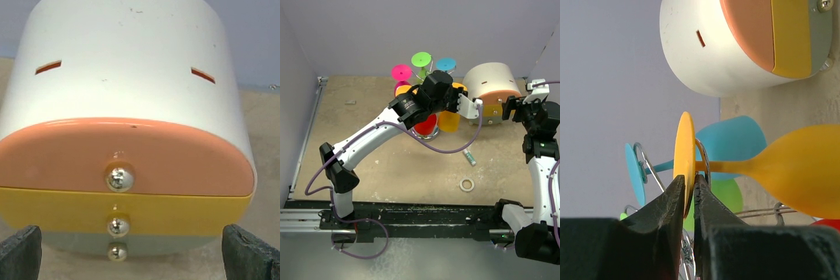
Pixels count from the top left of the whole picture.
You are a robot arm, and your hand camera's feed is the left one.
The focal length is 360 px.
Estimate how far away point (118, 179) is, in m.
0.250
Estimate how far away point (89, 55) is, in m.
0.256
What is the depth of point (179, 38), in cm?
27.6
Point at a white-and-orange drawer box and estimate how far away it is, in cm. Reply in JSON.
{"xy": [126, 81], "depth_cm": 24.2}
